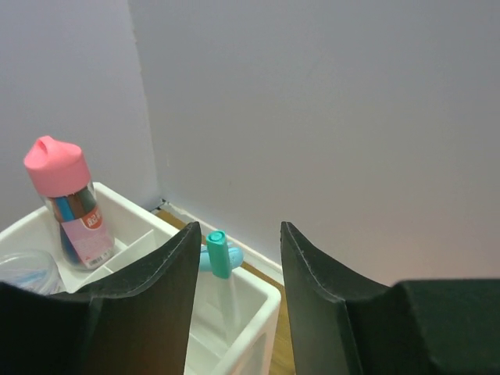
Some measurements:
Input: Relative to where the hand is now, is the teal cap at (221, 255) left or right?
Output: left
Input: Find the distance between the teal cap at (221, 255) and the camera. I need it in m.
Output: The camera is 0.20 metres from the teal cap at (221, 255).
